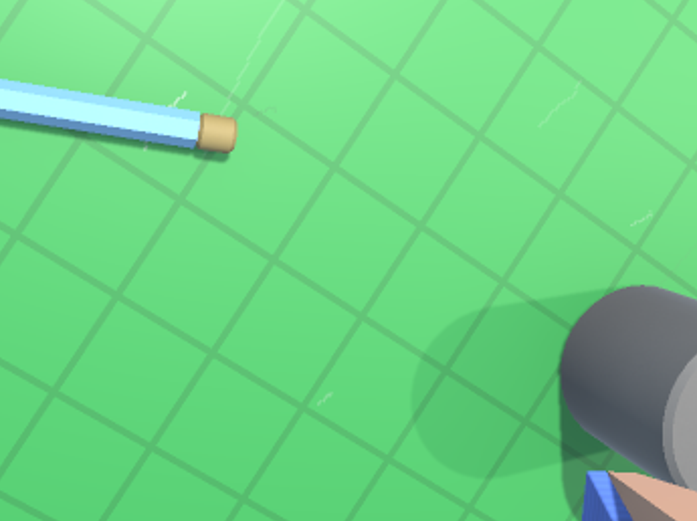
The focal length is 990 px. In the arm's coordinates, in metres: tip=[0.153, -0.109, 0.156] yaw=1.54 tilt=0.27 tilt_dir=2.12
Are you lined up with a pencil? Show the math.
Pencil: at (47, 106)
Spot straight below the gripper: (118, 288)
Offset right in the picture: about -0.015 m
Offset up in the picture: about 0.043 m
Picture right, in the arm's axes = (cos(yaw), sin(yaw)) = (cos(1.54), sin(1.54)) = (0.031, 1.000)
Picture up, in the arm's axes = (-sin(yaw), cos(yaw)) = (-1.000, 0.031)
Move = offset right * picture right + offset up * picture up = -0.015 * (0.031, 1.000) + 0.043 * (-1.000, 0.031) = (-0.043, -0.014) m
New position = tip + move = (0.153, -0.109) + (-0.043, -0.014) = (0.110, -0.123) m
Length of the move = sqrt((-0.043)^2 + (-0.014)^2) = 0.045 m
Lined up (within 0.02 m)? 0.045 >= 0.02, so no
